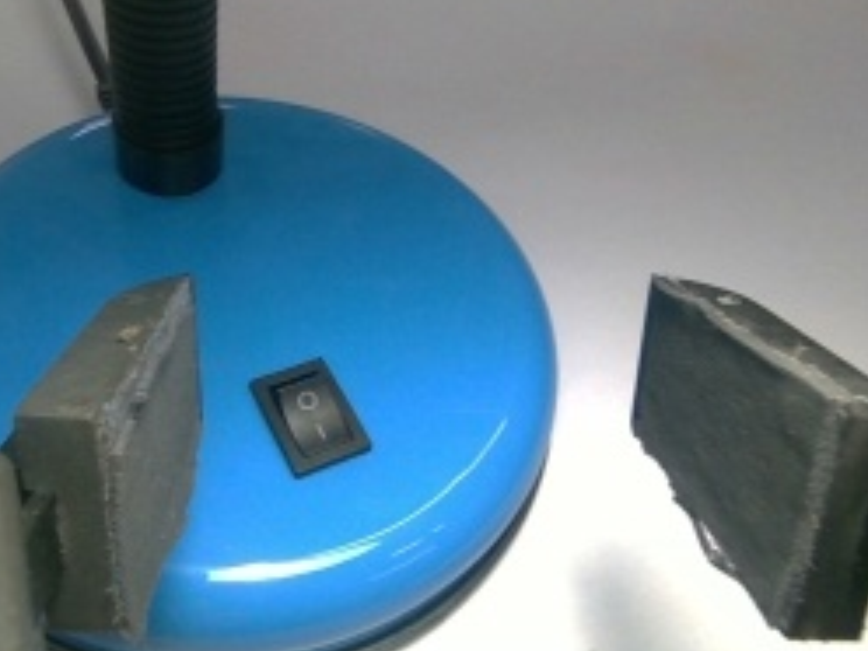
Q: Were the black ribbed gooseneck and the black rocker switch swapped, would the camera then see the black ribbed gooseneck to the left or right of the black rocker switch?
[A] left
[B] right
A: [B]
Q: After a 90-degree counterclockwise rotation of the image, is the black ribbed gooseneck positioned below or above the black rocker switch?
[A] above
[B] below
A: [B]
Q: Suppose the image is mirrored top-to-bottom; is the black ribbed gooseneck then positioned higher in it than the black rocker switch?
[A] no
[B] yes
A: [A]
